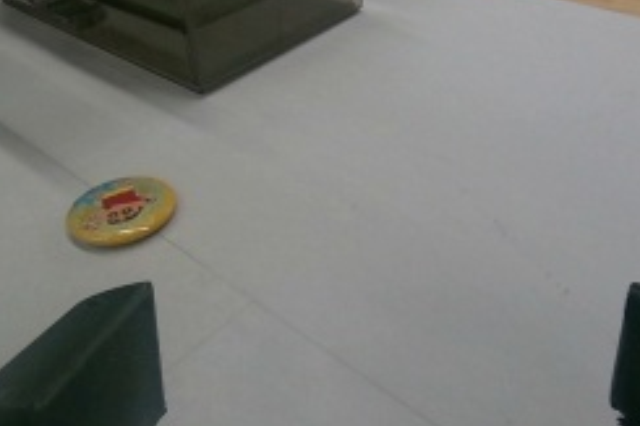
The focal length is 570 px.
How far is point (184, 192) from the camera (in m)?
0.243
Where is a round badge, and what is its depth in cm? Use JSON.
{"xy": [126, 207], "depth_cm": 23.0}
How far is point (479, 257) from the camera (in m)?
0.209
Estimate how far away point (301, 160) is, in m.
0.254
